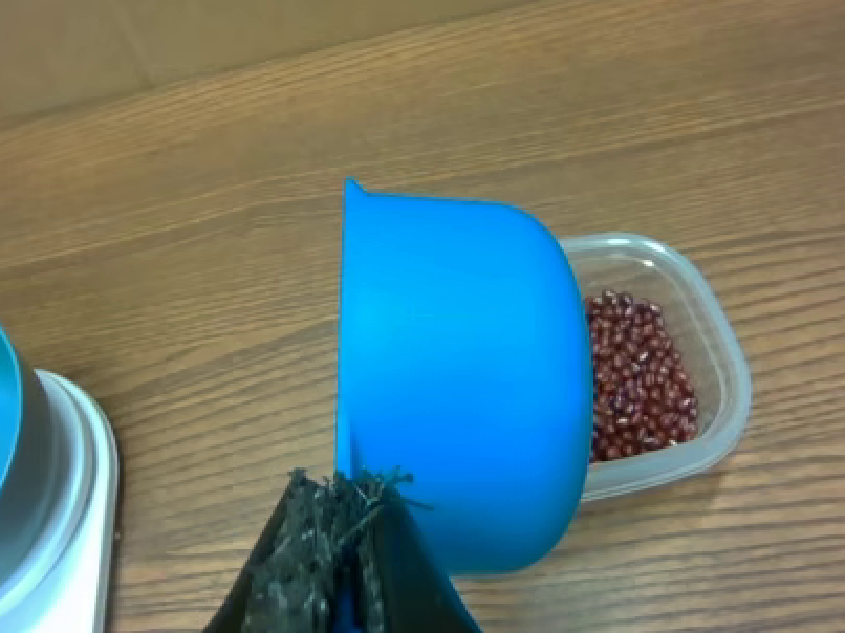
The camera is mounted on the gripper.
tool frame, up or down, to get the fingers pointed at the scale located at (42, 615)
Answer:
down
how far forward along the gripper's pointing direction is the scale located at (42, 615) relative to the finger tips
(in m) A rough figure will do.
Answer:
0.15 m
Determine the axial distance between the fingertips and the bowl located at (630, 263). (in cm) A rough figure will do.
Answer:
23 cm
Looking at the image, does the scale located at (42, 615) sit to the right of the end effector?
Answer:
no
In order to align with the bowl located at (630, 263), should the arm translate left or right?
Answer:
right
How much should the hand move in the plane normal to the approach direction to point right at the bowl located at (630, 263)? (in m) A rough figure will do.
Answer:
right: 0.13 m, down: 0.06 m
